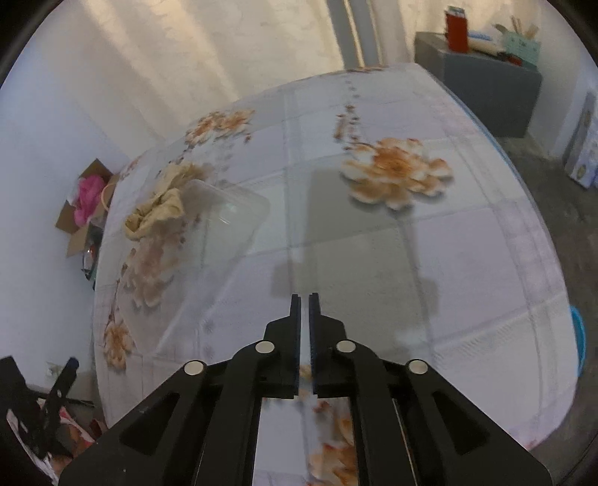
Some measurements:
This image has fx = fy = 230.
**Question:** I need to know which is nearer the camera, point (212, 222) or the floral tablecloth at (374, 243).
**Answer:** The floral tablecloth at (374, 243).

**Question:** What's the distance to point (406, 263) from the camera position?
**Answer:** 148 mm.

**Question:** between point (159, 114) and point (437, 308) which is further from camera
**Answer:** Point (159, 114).

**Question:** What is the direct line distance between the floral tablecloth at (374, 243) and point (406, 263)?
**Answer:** 27 mm.

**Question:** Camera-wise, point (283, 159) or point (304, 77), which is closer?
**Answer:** Point (283, 159).

